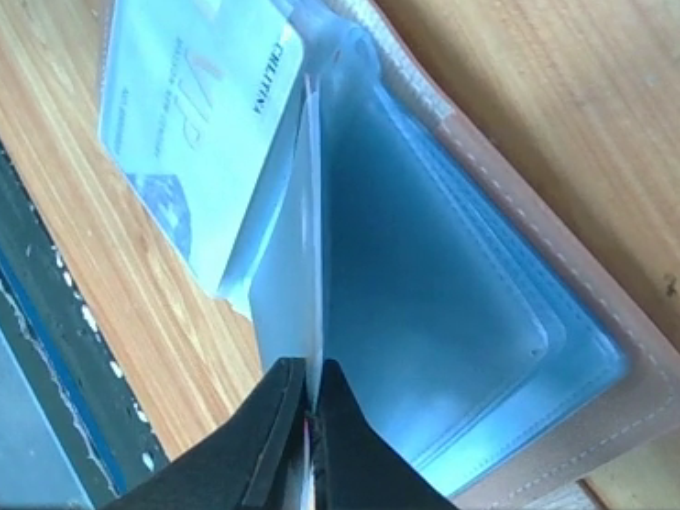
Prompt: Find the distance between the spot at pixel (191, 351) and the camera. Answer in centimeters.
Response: Roughly 25.3 cm from the viewpoint.

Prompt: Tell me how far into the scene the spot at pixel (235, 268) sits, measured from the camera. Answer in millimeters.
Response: It's roughly 190 mm from the lens.

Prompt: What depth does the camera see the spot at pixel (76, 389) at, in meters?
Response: About 0.360 m from the camera.

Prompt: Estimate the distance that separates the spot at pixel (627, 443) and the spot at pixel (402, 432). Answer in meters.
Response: I get 0.046 m.

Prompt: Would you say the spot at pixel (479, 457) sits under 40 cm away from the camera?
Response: Yes.

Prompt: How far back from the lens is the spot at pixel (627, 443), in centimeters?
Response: Its depth is about 13.0 cm.

